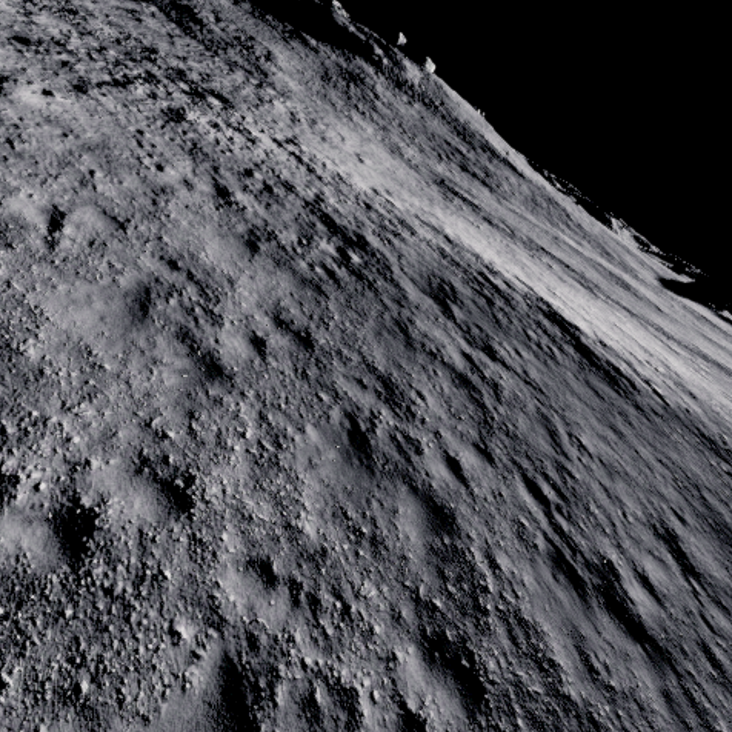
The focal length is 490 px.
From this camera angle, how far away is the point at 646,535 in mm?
10295

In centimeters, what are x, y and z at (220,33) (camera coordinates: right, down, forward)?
(-1253, -2887, 4045)

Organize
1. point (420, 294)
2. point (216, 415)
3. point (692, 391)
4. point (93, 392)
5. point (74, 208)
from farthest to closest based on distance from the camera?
point (692, 391) > point (420, 294) > point (74, 208) > point (216, 415) > point (93, 392)

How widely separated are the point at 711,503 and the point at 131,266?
1454cm

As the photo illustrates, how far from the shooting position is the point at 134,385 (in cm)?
678

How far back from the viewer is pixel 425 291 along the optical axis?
14.5 metres

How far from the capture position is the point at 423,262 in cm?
1666

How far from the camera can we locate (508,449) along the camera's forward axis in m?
10.2

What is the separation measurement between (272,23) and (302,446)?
63921 mm

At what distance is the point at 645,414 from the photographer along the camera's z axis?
1539 centimetres

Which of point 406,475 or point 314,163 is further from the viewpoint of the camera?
point 314,163

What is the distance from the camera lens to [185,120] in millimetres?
16346

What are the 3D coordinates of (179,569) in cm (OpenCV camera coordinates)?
(-194, 210, 545)

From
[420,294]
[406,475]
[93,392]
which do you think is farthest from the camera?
[420,294]

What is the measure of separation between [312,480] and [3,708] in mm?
3792

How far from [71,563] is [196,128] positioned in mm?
15318

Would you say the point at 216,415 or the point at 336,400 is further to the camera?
the point at 336,400

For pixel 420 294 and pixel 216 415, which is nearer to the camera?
pixel 216 415

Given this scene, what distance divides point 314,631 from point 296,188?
13916 millimetres

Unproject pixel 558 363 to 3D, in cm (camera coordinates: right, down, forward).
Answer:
(606, -13, 1525)

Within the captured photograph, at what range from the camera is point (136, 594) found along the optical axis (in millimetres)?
5091

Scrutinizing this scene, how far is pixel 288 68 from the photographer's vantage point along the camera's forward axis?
143 feet

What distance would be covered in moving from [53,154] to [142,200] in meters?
1.90
